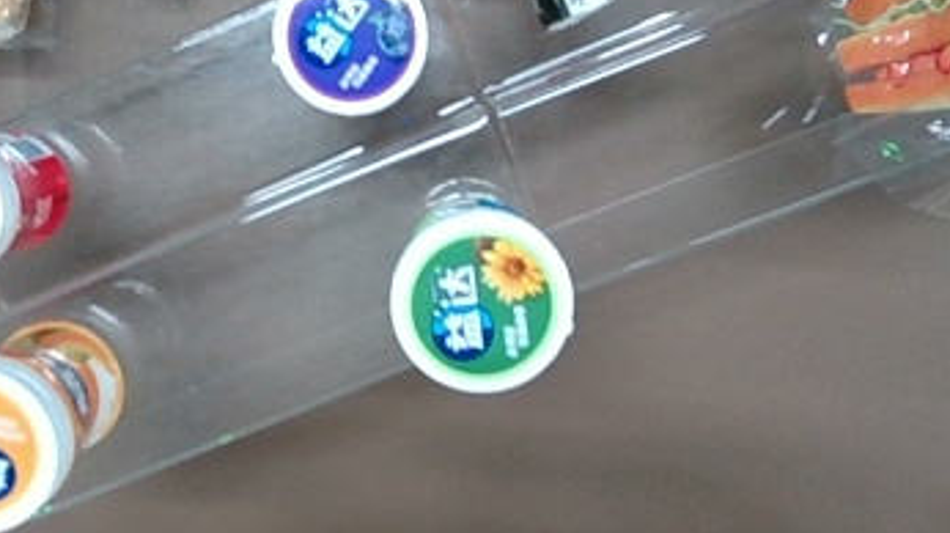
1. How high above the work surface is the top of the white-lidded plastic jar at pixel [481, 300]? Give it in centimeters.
23.2
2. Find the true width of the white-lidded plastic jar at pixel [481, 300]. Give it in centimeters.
5.5
